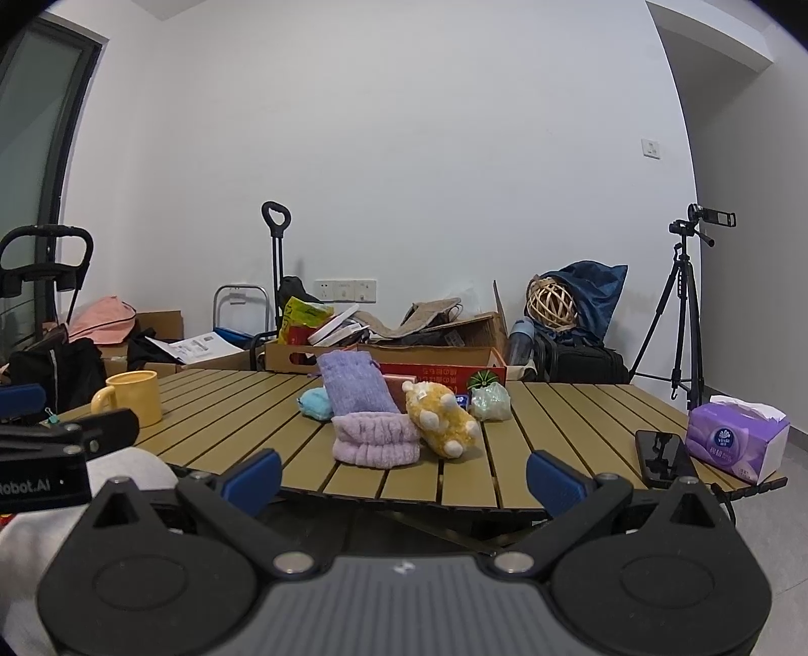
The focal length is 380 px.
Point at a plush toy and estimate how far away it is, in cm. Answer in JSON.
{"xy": [450, 429], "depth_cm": 42.4}
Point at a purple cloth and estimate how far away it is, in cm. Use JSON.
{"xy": [354, 383], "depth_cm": 52.9}
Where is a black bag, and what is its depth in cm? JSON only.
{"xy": [551, 361], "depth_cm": 83.7}
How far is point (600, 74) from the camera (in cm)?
112.2
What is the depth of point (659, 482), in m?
0.334
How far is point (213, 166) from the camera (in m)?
1.446
